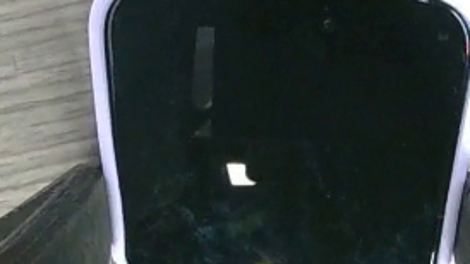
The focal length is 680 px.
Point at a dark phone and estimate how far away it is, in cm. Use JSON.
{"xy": [287, 119], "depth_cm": 13.1}
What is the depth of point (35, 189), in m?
0.150
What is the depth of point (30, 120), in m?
0.143
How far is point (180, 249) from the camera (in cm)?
14.5
